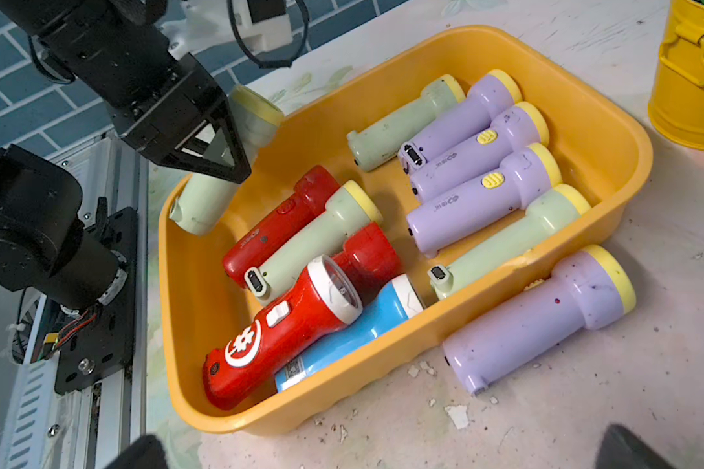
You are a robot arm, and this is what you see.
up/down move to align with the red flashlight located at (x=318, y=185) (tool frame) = 7.6 centimetres down
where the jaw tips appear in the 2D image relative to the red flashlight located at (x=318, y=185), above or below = Below
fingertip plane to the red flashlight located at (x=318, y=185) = 28.9 centimetres
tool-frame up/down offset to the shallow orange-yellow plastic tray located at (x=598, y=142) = 2.5 centimetres down
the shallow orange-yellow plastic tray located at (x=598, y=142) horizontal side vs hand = Right
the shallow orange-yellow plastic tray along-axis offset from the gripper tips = 25.4 centimetres
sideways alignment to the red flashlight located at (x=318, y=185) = 4.7 centimetres to the left
